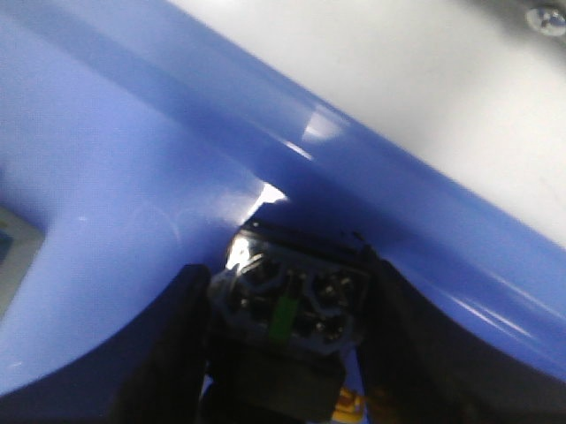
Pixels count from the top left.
Tell me the distance from the viewpoint to the point at 146,177. (in centimetres)
~12.7 centimetres
Give me the depth of the point at 508,333. (in centimetres)
~12.6 centimetres
distance from camera to the point at 518,308 in centimetres?
~11.9 centimetres
